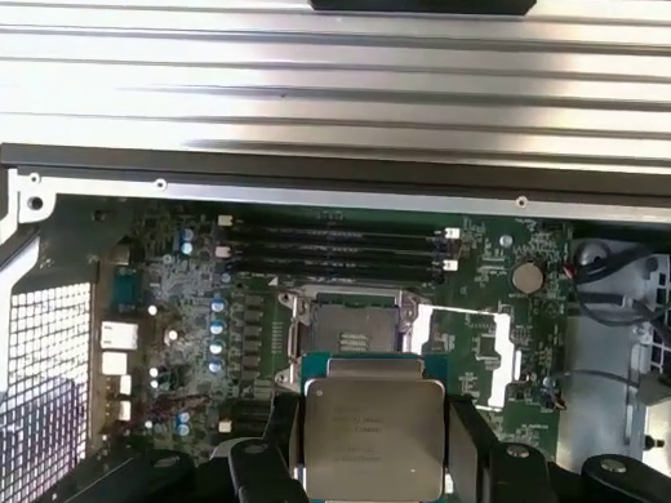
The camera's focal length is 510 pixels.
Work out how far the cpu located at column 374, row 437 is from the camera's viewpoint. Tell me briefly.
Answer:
Roughly 15.6 centimetres from the viewpoint.
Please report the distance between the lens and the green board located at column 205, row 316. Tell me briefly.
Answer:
The green board located at column 205, row 316 sits about 34.8 centimetres away.
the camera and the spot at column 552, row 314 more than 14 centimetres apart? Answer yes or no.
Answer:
yes
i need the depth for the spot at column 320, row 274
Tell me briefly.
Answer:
34.5 centimetres, roughly.
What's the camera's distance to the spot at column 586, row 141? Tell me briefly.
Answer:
36.0 centimetres or so.
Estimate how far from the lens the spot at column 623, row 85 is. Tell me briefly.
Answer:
Its depth is about 35.9 centimetres.
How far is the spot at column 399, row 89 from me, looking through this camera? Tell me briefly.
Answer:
36.4 centimetres from the camera.
